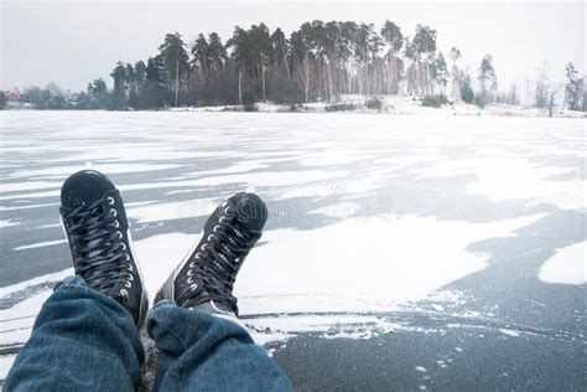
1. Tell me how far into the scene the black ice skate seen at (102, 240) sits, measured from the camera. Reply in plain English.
The distance between the lens and the black ice skate seen at (102, 240) is 76.3 cm.
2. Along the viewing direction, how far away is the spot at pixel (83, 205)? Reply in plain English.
The distance from the camera to the spot at pixel (83, 205) comes out to 81.0 cm.
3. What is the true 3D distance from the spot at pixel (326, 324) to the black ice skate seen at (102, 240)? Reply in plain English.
The vector from the spot at pixel (326, 324) to the black ice skate seen at (102, 240) has a length of 35.7 cm.
